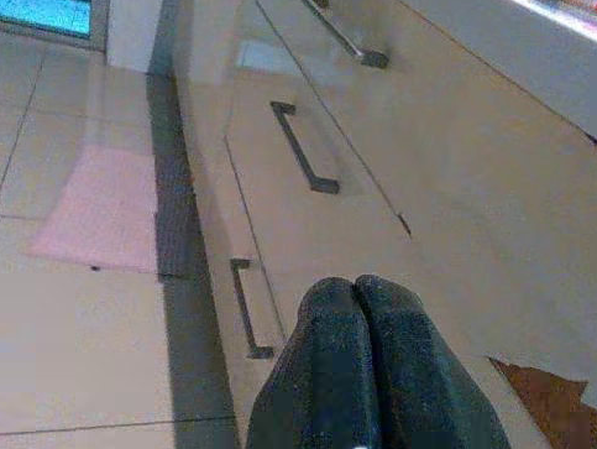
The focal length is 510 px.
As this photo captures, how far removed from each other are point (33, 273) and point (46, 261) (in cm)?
3.7

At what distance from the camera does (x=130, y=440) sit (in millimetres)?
765

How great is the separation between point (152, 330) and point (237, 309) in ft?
0.712

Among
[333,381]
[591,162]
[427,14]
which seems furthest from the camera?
[427,14]

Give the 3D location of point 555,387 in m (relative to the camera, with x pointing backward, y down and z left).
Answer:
(-0.235, 0.080, -0.125)

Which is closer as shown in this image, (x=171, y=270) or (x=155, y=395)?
(x=155, y=395)

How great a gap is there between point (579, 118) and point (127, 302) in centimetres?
87.4

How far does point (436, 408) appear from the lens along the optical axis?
0.198ft

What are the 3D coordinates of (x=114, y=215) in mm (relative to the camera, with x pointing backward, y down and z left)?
(-1126, -17, 407)

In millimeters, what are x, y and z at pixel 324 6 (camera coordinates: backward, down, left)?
(-564, -238, -29)

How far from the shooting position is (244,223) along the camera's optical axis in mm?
804

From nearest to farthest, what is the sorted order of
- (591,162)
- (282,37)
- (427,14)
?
(591,162) → (427,14) → (282,37)

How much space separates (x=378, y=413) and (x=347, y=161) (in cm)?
42.5

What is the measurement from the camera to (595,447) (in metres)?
0.217

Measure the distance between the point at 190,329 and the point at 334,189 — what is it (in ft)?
1.845

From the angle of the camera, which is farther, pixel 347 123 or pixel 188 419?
pixel 188 419

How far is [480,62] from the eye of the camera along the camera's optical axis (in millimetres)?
315

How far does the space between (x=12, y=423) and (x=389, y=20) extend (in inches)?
29.57

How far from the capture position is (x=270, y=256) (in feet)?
2.190

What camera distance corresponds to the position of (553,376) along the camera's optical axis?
9.31 inches

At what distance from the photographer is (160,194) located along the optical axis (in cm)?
123.9

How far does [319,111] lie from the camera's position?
551 millimetres
